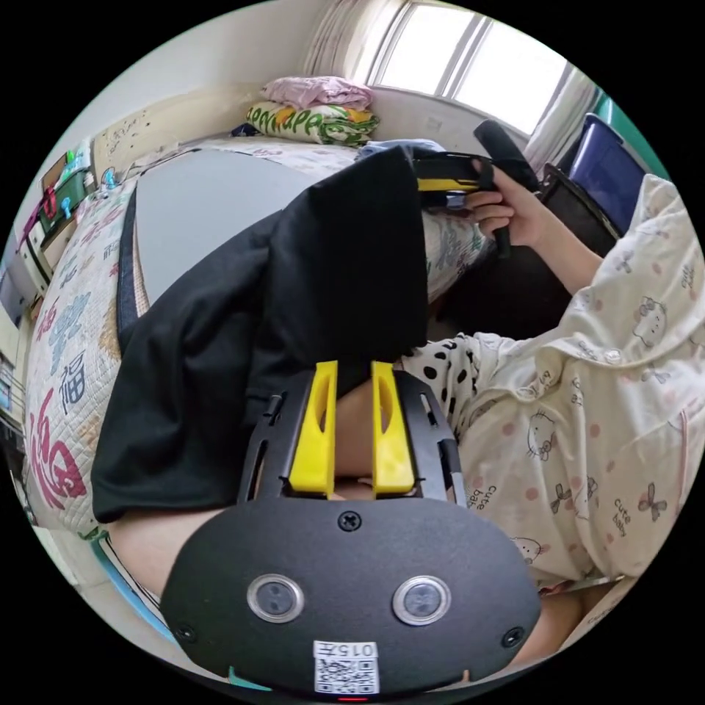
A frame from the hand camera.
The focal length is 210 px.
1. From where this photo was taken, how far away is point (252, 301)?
It's about 24.4 cm away.
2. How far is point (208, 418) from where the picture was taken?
18.7 cm.
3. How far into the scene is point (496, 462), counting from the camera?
Depth: 18.8 cm.
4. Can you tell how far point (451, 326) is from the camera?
126.7 cm.
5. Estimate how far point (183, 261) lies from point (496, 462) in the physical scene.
About 58.9 cm.
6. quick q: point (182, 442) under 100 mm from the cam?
no
